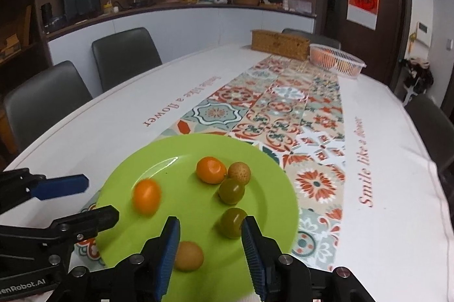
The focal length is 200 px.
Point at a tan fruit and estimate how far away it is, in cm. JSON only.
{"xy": [239, 172], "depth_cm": 21.6}
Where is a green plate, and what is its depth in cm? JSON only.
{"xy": [130, 171], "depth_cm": 23.4}
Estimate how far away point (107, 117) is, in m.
0.372
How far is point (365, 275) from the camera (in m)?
0.142
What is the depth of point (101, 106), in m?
0.415
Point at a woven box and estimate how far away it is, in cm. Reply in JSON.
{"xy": [279, 40], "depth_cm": 68.6}
